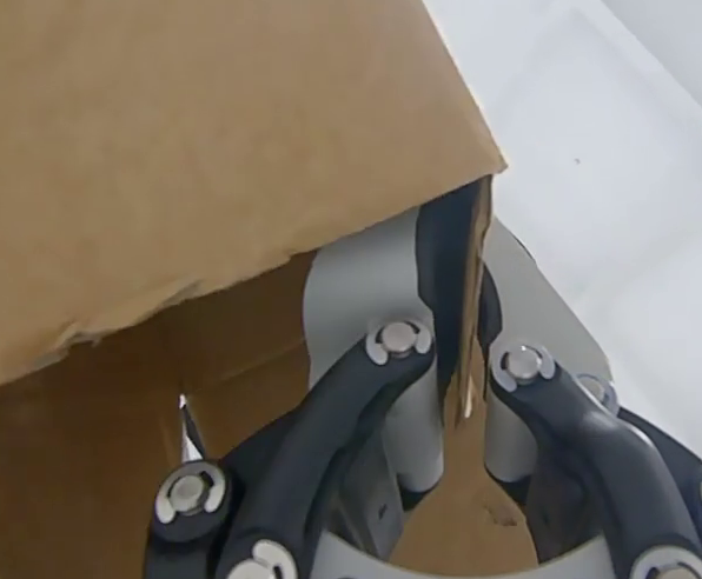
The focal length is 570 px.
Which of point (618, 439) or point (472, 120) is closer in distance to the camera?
point (618, 439)

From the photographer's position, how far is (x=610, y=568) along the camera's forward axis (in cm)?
6.5

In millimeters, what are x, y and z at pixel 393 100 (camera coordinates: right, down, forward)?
(7, -34, 101)

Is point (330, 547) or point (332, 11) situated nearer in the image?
point (330, 547)

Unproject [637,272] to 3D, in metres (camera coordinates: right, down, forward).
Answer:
(2.520, -0.123, 4.671)

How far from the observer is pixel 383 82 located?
3.98 inches

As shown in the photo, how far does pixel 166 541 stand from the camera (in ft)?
0.261

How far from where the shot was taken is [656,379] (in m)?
4.859

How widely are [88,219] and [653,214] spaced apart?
510.0cm

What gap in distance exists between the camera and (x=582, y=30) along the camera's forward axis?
168.87 inches

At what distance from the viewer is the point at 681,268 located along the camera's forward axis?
446.1 centimetres

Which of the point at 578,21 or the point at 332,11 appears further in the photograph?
the point at 578,21

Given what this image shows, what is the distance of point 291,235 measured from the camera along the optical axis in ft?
0.327

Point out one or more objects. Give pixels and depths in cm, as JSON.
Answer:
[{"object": "brown carton", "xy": [138, 53], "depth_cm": 10.6}]

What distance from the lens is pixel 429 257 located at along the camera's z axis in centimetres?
11.0

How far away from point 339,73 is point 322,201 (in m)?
0.025

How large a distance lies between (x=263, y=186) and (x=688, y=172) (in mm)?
5019

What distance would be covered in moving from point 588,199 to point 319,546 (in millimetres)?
5147
